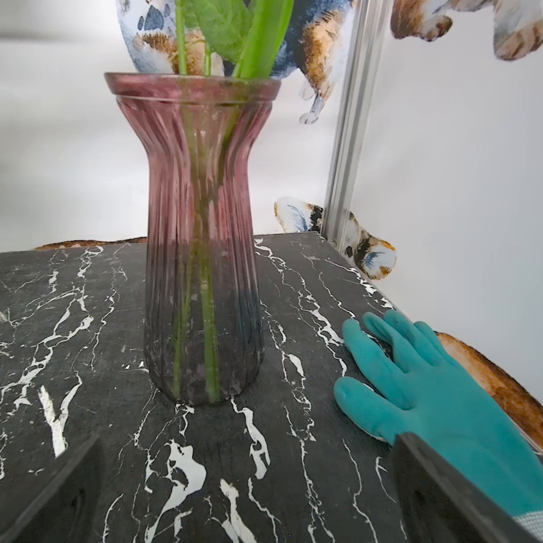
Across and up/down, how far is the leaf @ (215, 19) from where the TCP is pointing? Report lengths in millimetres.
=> Depth aside, aligning with the leaf @ (215, 19) needs a move of 28 mm left and 137 mm up.
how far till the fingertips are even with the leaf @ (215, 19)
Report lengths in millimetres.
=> Counting only the direction the gripper points, the leaf @ (215, 19) is ahead of the jaw tips by 176 mm.
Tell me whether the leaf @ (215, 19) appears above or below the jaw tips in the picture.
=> The leaf @ (215, 19) appears above the jaw tips in the picture.
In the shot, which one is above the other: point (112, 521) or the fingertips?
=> The fingertips appear above point (112, 521) in the shot.
